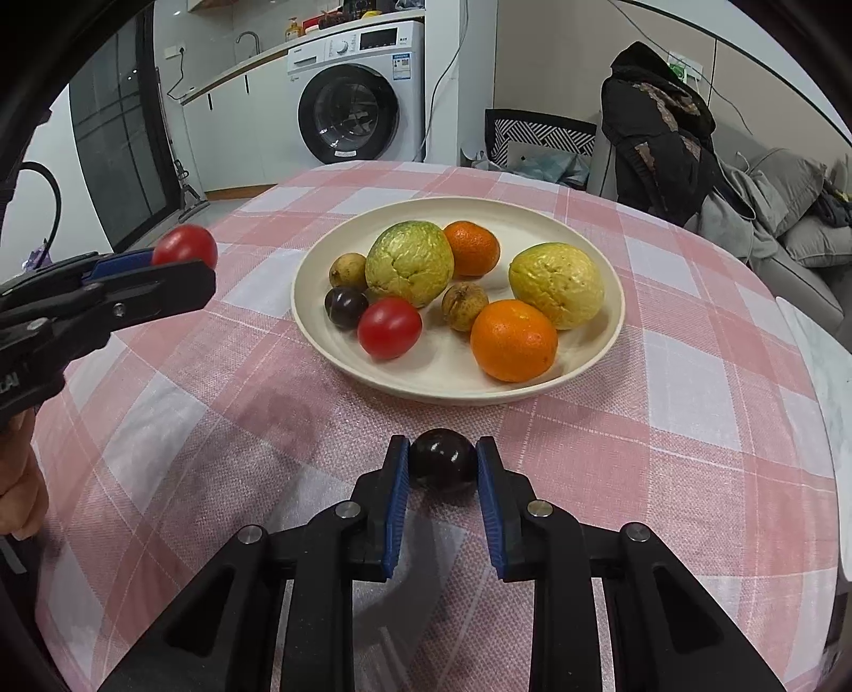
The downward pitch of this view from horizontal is 47°.
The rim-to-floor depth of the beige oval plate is 24 mm.
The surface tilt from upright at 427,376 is 89°.
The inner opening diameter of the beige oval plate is 189 mm.
